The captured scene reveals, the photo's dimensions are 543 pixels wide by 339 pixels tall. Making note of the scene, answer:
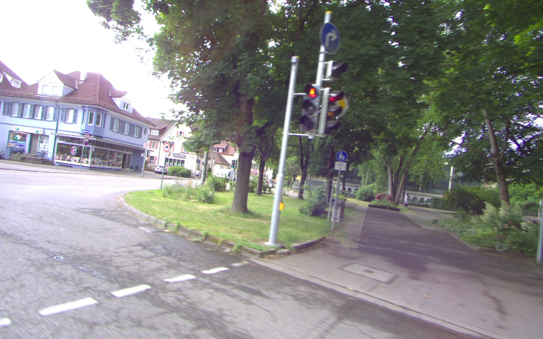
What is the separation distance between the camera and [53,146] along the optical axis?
34123 millimetres

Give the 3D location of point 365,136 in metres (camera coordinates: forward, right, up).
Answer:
(21.01, 6.61, 2.26)

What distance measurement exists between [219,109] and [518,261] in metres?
10.6

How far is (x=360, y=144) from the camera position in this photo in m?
21.9

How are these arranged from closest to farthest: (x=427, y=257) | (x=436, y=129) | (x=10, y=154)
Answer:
(x=427, y=257), (x=436, y=129), (x=10, y=154)

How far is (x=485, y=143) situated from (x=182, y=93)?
20.0m

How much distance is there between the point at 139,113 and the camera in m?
43.4

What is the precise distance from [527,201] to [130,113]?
59.0 meters

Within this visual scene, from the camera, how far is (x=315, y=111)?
19.1 ft

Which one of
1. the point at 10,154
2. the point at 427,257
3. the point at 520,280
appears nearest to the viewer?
the point at 520,280

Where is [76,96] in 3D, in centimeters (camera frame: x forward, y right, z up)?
(3517, -2341, 843)

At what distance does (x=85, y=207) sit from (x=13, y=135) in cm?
3723

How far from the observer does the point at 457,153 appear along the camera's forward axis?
24.5 meters

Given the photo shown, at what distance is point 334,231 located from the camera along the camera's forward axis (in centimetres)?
1071

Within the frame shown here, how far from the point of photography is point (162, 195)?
49.3 ft

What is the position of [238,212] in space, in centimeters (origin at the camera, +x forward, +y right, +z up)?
(1114, -124, -159)

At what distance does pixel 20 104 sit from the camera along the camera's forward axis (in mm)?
34849

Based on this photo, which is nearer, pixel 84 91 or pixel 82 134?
pixel 82 134

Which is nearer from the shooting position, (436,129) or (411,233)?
(411,233)

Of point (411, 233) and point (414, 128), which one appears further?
point (411, 233)

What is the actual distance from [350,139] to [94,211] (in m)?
16.5

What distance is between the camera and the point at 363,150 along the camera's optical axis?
23.8 meters

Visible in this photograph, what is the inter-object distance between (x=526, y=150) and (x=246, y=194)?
908 inches
